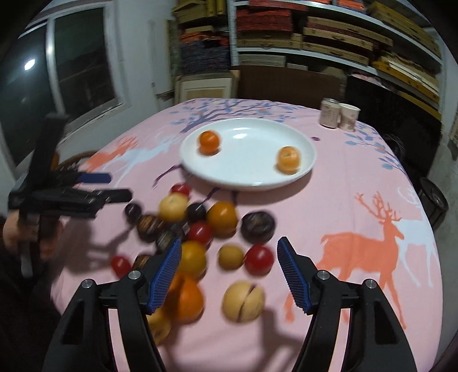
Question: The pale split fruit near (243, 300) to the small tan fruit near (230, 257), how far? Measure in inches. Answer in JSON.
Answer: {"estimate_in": 2.0}

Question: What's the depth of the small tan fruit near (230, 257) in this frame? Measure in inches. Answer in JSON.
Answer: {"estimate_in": 6.8}

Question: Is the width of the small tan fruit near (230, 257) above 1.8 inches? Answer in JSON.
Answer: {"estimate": false}

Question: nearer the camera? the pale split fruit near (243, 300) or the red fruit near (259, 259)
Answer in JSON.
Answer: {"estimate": "pale split fruit"}

